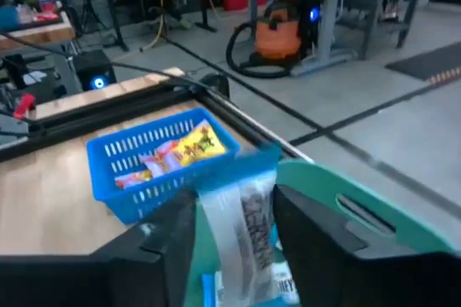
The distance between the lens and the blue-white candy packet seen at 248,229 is 4.3 in.
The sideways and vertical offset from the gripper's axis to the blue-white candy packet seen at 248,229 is 0.1 in right and 0.4 in down.
